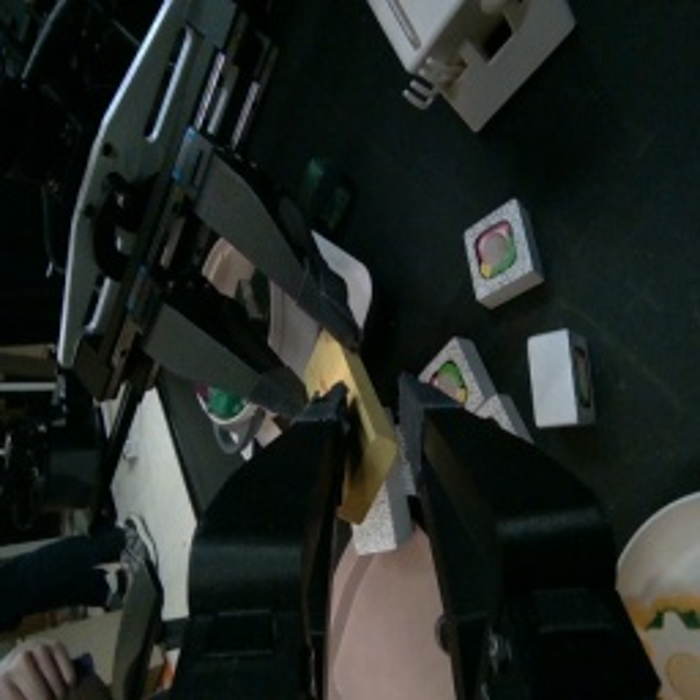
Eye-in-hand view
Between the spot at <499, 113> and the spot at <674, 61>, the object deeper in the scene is the spot at <499, 113>.
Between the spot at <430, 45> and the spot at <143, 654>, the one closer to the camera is the spot at <430, 45>.
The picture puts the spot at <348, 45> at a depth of 40.7 cm.
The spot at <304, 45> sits 45.4 cm from the camera.
